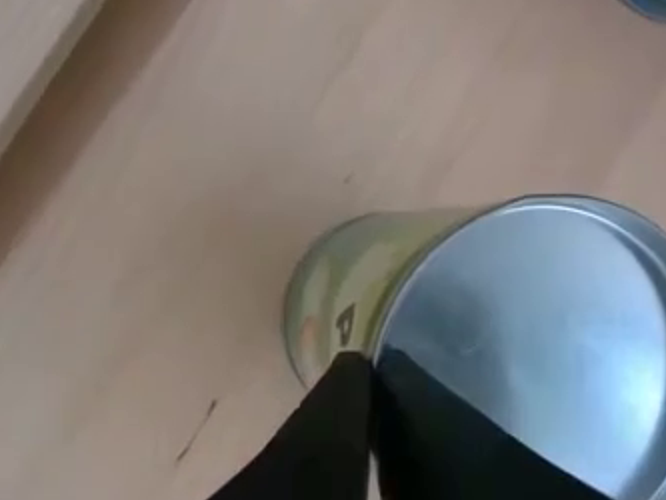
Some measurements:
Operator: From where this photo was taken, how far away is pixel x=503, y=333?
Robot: Approximately 0.109 meters.
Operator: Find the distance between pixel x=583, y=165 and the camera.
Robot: 0.208 meters.
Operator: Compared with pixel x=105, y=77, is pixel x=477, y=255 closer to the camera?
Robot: Yes.
